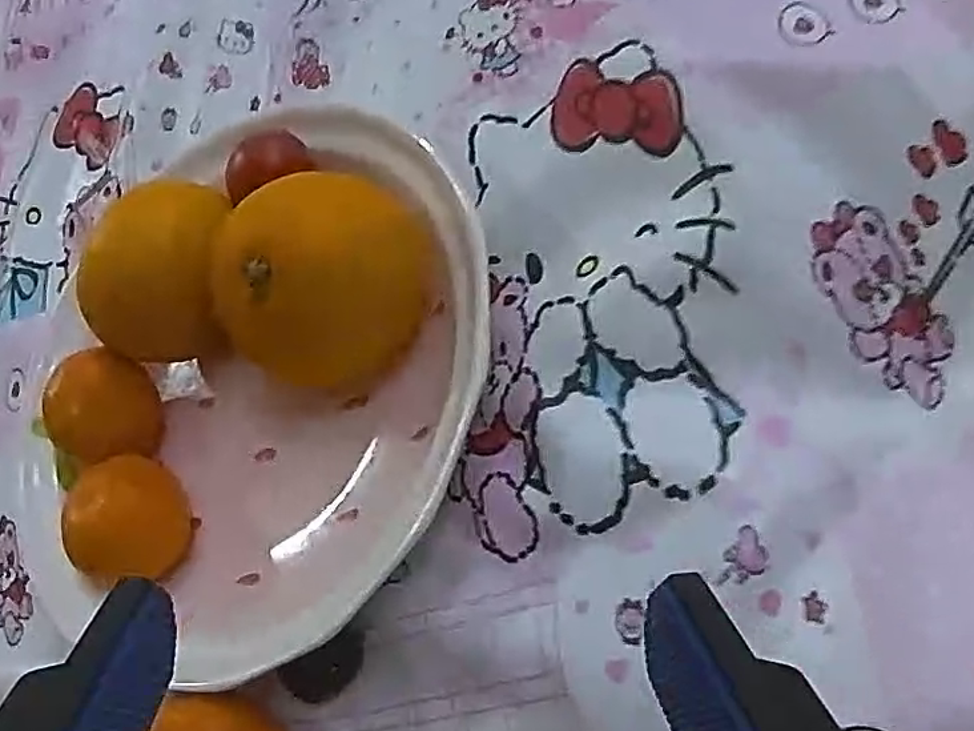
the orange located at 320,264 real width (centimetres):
6.3
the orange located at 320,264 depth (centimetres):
21.2
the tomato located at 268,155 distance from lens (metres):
0.263
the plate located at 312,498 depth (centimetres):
24.5
